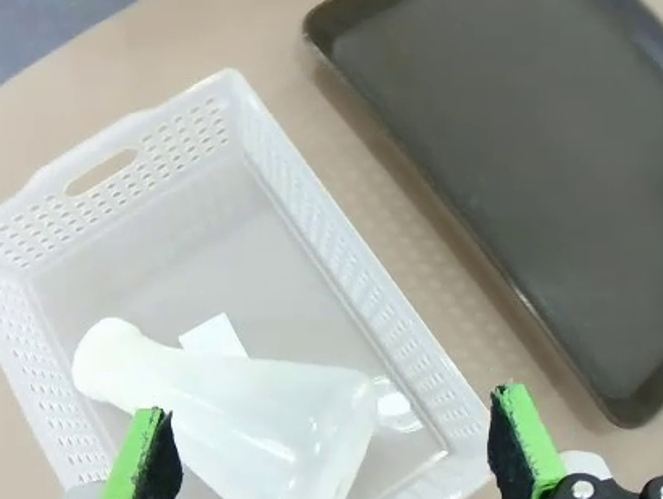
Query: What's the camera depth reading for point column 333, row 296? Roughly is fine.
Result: It's roughly 15 in from the lens.
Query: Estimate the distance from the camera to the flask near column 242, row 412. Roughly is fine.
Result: About 11 in.
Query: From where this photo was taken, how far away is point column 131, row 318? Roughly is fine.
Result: The depth is 15 in.
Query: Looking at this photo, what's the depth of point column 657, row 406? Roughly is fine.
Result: The depth is 14 in.
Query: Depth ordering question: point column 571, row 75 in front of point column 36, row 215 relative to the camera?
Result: No.
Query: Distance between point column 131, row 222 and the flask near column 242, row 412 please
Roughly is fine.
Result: That's roughly 7 in.
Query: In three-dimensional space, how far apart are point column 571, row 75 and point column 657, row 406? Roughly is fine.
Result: Estimated: 11 in.
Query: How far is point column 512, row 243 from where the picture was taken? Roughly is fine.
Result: 16 in.
